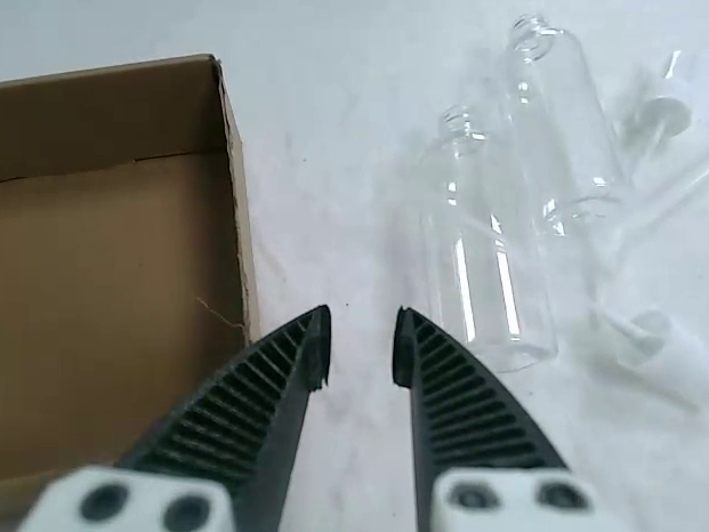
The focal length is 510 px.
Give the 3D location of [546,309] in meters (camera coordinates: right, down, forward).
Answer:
(0.084, 0.019, 0.225)

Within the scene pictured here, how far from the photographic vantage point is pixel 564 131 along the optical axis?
10.88 inches

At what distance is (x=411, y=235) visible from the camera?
244 millimetres

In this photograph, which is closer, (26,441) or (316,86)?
(26,441)

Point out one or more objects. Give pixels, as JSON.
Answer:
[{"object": "box wall", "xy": [240, 222]}]

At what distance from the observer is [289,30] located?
0.319m

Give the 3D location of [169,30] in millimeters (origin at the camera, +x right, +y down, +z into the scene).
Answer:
(-113, -145, 319)

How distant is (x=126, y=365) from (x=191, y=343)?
0.088 ft

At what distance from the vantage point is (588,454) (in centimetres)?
19.5

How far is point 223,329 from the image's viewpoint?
22.2cm

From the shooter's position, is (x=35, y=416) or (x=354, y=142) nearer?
(x=35, y=416)

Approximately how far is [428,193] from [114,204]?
153mm

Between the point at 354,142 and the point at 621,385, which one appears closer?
the point at 621,385

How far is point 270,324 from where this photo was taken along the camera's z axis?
0.725 feet

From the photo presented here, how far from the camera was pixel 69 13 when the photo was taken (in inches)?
12.88

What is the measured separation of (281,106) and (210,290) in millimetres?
117

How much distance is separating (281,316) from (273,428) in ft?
0.420

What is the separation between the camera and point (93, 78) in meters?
0.206
